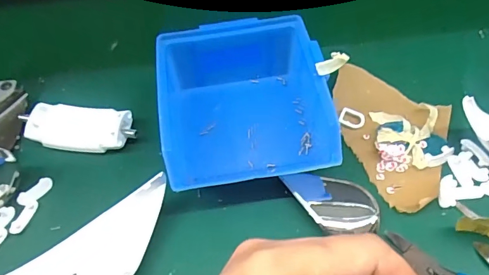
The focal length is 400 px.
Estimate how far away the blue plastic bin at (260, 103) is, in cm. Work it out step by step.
Edge pixels: (157, 114), (328, 87)
Physical size ≈ 13.7 cm
Size in the image = √((328 − 157)² + (114 − 87)²) = 173 px
Depth = focal length × physical size ÷ size in the image = 400 × 13.7 ÷ 173 = 31.7 cm
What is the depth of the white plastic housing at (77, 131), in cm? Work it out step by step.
Edge pixels: (19, 118), (135, 130)
Physical size ≈ 9.8 cm
Size in the image = √((135 − 19)² + (130 − 118)²) = 117 px
Depth = focal length × physical size ÷ size in the image = 400 × 9.8 ÷ 117 = 33.5 cm
